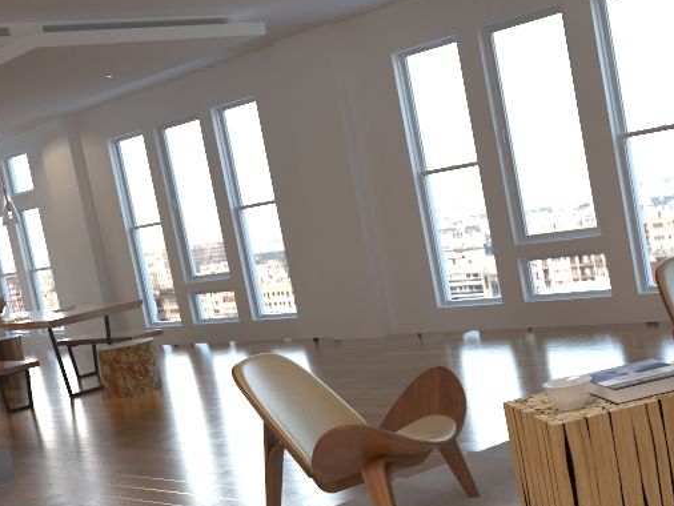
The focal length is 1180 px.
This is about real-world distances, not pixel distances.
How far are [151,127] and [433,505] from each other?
8.67 metres

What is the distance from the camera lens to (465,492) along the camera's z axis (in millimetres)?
4627

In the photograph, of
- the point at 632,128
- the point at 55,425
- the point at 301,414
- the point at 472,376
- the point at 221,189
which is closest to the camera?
the point at 301,414

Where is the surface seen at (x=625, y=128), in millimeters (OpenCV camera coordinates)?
(2030, -880, 8224)

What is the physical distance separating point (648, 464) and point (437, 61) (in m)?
6.47

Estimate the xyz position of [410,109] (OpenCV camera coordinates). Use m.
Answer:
(0.62, -1.18, 9.82)

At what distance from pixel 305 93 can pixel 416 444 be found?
678cm

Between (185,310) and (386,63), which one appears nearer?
(386,63)

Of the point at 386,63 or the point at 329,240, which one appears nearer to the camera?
the point at 386,63

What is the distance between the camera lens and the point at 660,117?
315 inches

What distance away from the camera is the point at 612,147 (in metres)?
8.21

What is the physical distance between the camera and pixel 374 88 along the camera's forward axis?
9955 mm

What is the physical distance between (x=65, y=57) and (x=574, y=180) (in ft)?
12.1

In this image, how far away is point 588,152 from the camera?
837cm

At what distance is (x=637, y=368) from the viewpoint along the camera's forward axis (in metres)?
3.72

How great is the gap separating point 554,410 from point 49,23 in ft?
17.5

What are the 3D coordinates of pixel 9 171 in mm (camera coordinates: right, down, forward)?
(-4122, -1028, 15458)

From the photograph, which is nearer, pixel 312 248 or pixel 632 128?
pixel 632 128

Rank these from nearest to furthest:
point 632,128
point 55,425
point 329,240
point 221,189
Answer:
point 632,128
point 55,425
point 329,240
point 221,189

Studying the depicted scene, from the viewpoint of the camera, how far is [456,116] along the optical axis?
372 inches

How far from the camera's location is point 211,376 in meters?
9.89

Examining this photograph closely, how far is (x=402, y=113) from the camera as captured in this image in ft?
32.0

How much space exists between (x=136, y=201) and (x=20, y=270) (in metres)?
3.00
